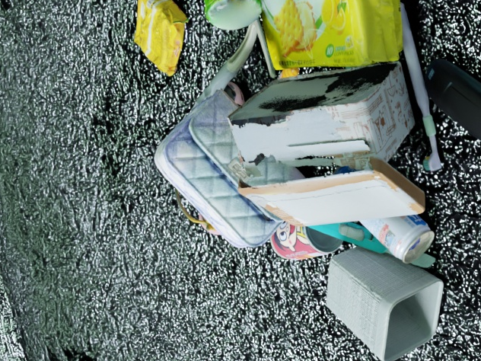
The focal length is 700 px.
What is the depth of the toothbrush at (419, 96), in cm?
77.2
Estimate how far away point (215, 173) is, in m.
0.89
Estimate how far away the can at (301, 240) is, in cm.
95.3
